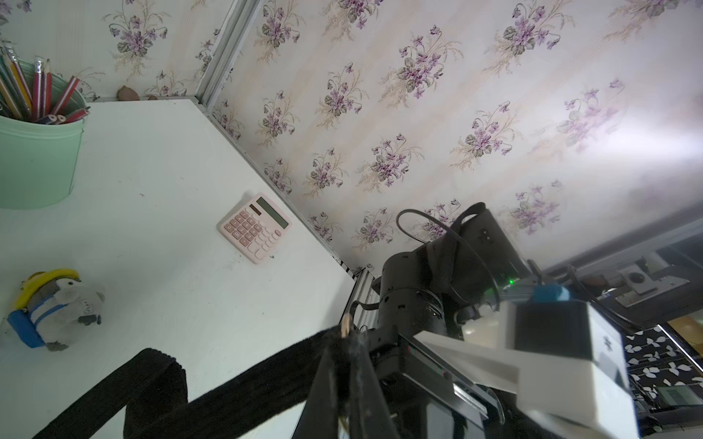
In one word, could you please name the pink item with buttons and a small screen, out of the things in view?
Calculator
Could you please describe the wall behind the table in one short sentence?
The wall is covered in pale striped wallpaper with purple flowers.
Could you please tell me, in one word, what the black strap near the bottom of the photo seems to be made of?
Fabric
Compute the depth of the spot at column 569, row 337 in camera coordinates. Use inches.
4.1
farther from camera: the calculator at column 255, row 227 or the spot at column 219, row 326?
calculator at column 255, row 227
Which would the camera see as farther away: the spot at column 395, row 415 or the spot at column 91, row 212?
spot at column 91, row 212
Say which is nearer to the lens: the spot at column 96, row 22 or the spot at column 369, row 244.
spot at column 96, row 22
